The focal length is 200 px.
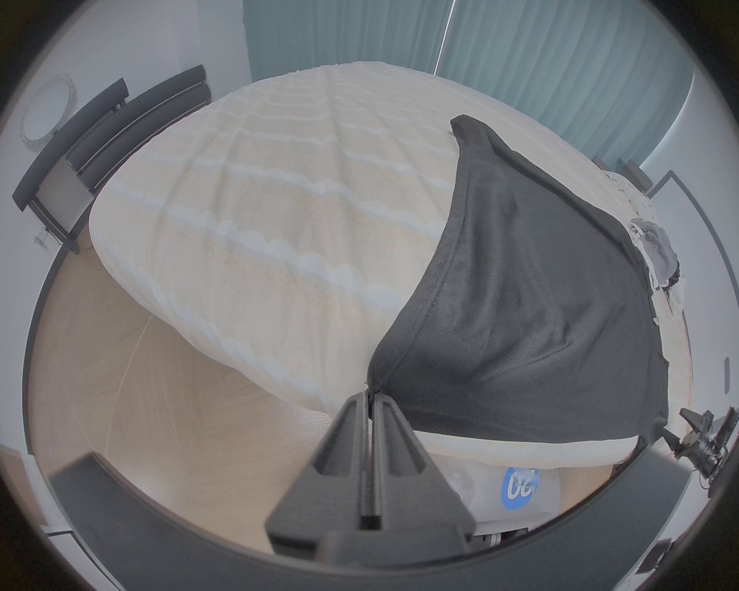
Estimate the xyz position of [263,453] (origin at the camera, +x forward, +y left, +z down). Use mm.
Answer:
(387, 267, 400)

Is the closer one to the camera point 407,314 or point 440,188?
point 407,314

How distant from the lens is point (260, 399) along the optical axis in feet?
1.474

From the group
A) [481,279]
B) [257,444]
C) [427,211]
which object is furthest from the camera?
[257,444]

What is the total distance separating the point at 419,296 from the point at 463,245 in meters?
0.061

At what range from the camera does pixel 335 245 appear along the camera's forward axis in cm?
14.2

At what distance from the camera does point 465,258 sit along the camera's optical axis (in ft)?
0.472

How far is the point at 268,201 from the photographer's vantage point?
153 millimetres

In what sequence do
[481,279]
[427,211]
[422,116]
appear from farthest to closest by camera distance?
[422,116]
[427,211]
[481,279]

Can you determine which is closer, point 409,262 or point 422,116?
point 409,262

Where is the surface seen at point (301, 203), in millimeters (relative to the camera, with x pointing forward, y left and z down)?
(156, 57, -78)

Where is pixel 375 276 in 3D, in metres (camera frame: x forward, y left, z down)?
(0.138, -0.004, -0.014)

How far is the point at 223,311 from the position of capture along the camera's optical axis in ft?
0.394

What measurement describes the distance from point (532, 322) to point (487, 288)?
0.050 meters

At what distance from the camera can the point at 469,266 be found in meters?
0.142

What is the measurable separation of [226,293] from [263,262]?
0.034 m

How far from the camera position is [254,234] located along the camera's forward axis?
139mm

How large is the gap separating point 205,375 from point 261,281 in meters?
0.564

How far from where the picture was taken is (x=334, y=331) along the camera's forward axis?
0.398ft

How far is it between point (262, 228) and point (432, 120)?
1.170 ft

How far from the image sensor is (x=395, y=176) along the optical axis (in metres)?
0.187

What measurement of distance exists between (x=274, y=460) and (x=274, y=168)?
0.603m

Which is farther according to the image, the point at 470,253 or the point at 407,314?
the point at 470,253
